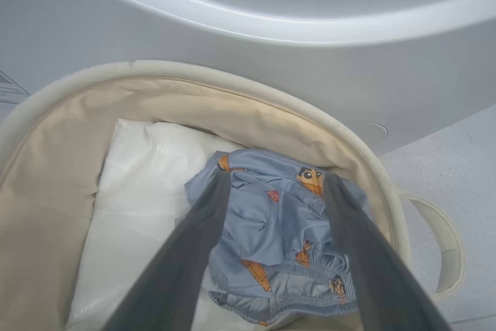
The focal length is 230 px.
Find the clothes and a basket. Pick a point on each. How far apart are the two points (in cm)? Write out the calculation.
Clothes: pixel (270, 226), depth ≈ 23.2 cm
Basket: pixel (266, 96), depth ≈ 22.3 cm
Offset in the image plane ≈ 12.5 cm
Depth offset = 23.2 - 22.3 = 0.9 cm
Total distance = √(offset in the image plane² + depth offset²) = √(12.5² + 0.9²) = 12.5 cm
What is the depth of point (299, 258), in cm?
24.1
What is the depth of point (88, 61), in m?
0.232
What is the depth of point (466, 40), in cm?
18.0
